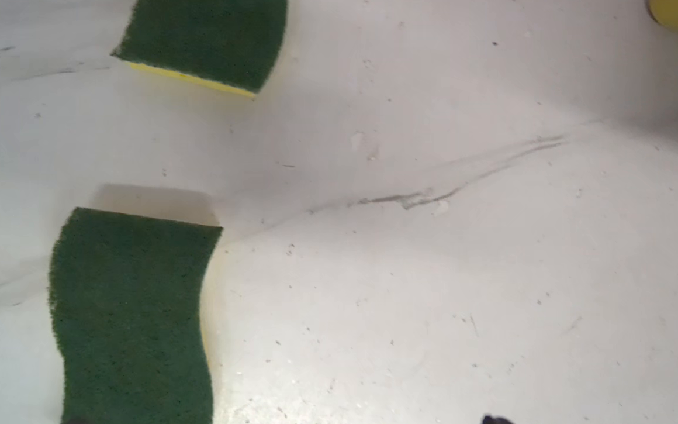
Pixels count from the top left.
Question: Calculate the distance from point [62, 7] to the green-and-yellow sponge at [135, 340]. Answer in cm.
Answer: 15.3 cm

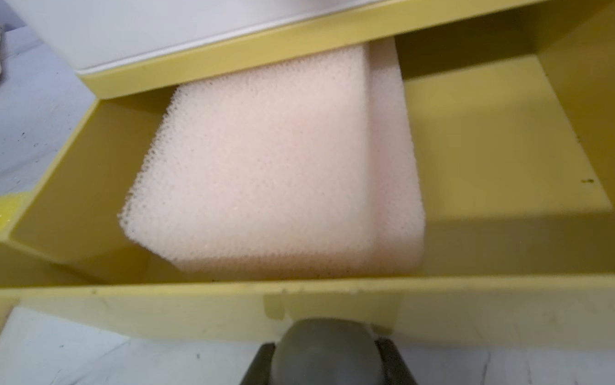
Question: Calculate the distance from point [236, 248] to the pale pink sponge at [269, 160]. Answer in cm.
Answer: 2.4 cm

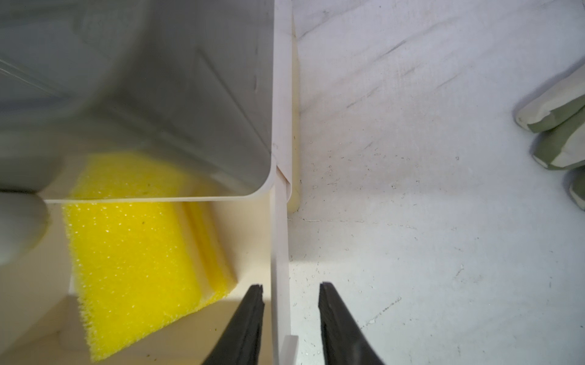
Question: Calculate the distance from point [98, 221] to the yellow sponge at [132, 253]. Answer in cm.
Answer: 3.3 cm

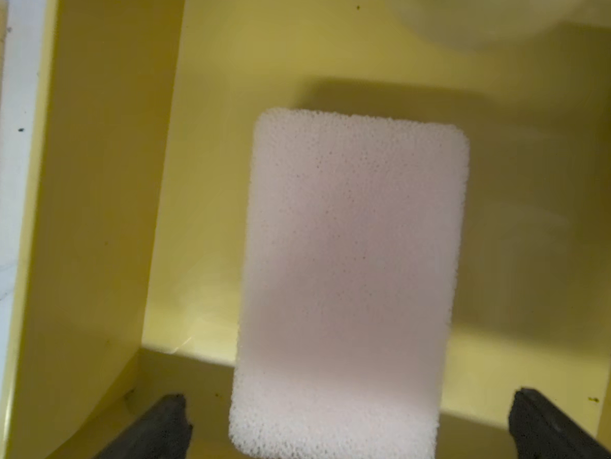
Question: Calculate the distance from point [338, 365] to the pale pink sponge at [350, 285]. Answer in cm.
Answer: 2.5 cm

